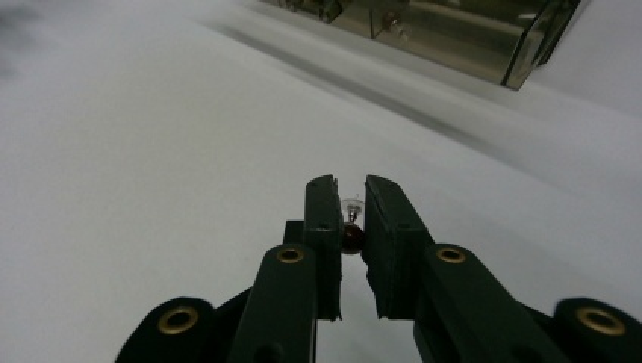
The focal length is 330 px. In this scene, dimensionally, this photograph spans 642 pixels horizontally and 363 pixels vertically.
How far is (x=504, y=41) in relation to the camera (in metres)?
0.133

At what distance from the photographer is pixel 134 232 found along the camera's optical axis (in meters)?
0.177

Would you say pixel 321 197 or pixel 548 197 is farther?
pixel 548 197

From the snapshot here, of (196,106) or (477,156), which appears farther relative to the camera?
(196,106)

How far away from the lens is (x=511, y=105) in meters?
0.186

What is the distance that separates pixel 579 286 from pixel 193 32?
0.301 meters

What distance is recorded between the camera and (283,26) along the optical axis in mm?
256

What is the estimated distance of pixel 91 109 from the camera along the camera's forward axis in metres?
0.236

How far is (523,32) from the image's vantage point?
126mm

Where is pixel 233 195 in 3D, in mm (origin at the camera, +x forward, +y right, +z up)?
(180, -47, -8)

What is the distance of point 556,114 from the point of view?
0.179 meters

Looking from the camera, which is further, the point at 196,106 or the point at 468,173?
the point at 196,106

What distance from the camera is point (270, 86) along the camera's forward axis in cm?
22.1

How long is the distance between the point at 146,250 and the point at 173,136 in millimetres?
76

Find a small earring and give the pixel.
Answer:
(350, 224)

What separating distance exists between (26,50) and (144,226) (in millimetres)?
249

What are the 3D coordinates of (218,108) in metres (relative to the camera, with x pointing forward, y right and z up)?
(0.218, -0.067, 0.048)

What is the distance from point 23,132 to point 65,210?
9.3cm
